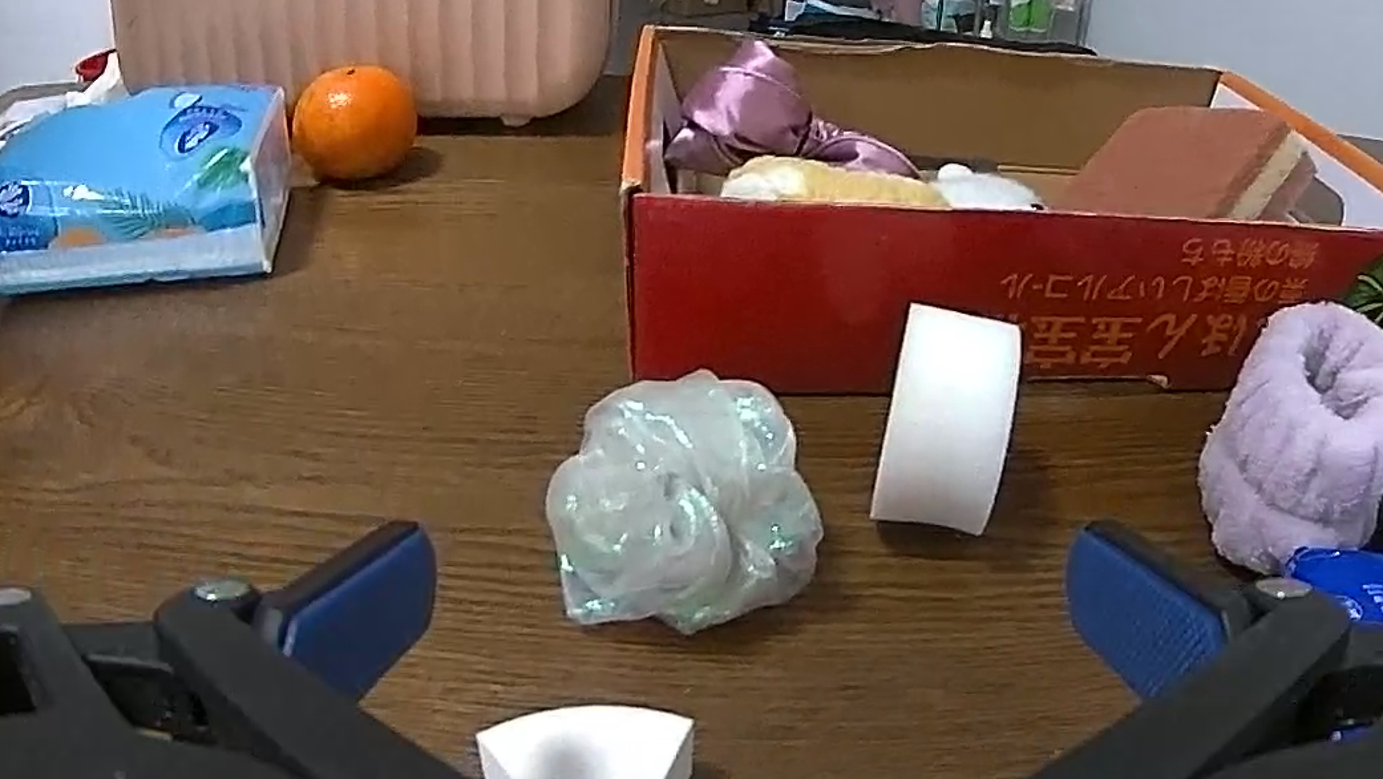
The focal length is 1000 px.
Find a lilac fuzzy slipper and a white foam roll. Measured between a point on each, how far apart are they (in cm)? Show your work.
Lilac fuzzy slipper: pixel (1303, 456), depth ≈ 22.9 cm
White foam roll: pixel (957, 379), depth ≈ 23.9 cm
Difference in the image plane ≈ 9.6 cm
Depth difference = 23.9 − 22.9 = 1.0 cm
Distance = √(difference in the image plane² + depth difference²) = √(9.6² + 1.0²) = 9.7 cm
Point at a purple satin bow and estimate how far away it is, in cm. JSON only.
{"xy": [749, 108], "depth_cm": 40.2}
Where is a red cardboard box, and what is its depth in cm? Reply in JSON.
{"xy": [795, 301], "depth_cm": 30.4}
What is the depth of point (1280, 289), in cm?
31.6
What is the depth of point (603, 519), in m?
0.21
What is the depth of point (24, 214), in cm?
31.8
